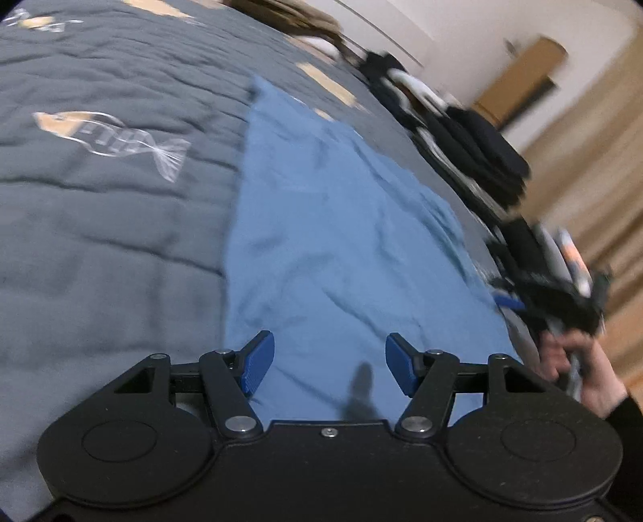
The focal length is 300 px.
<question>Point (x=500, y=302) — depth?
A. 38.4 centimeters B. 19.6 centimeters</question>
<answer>A</answer>
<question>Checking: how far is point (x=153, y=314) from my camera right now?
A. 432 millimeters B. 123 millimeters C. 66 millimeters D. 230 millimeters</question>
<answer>B</answer>
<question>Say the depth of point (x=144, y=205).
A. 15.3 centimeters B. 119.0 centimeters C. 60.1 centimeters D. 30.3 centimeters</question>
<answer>A</answer>
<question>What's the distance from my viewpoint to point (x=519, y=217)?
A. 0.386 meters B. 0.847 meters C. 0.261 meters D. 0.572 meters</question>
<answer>D</answer>
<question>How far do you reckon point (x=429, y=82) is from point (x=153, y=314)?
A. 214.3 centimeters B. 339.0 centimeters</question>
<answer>A</answer>
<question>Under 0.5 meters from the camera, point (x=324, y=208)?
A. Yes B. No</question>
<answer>A</answer>
